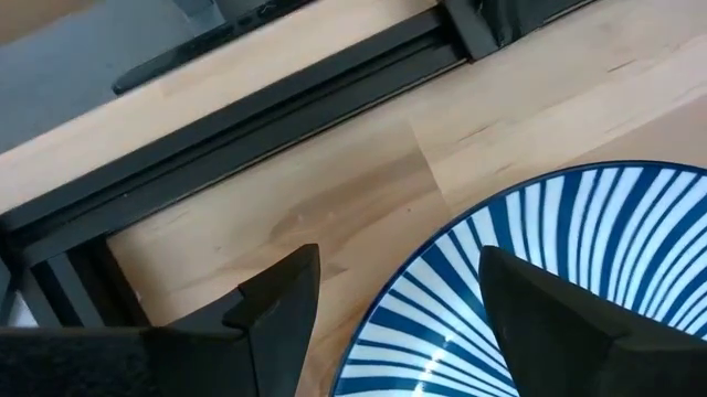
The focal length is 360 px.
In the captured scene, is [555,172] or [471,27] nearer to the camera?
[471,27]

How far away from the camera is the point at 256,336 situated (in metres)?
0.06

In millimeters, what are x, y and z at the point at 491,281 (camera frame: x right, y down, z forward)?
(35, 21, 93)

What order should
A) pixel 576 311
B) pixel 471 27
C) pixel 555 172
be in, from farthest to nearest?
pixel 555 172 > pixel 471 27 > pixel 576 311

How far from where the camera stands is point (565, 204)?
0.14 metres

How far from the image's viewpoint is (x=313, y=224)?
14.6 centimetres

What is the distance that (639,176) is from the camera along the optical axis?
0.14m

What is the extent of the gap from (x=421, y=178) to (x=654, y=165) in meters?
0.09

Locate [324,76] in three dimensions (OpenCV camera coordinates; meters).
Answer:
(-0.011, -0.044, 0.125)

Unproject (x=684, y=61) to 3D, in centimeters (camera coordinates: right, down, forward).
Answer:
(13.6, -5.9, 14.7)

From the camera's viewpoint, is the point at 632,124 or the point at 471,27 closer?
the point at 471,27

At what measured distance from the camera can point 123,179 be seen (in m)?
0.12

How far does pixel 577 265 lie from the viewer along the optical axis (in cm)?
14.6

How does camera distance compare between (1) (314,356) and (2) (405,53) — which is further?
(1) (314,356)

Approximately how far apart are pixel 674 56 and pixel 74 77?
0.25 m

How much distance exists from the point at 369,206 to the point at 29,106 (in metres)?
0.15

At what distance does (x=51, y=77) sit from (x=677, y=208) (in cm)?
26.8

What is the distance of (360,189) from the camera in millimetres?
146

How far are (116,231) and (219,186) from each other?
44mm

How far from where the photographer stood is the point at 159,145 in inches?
4.96

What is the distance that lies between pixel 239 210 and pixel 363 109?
6.4 cm

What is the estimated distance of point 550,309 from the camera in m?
0.07

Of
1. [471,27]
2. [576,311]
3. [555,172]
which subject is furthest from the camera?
[555,172]
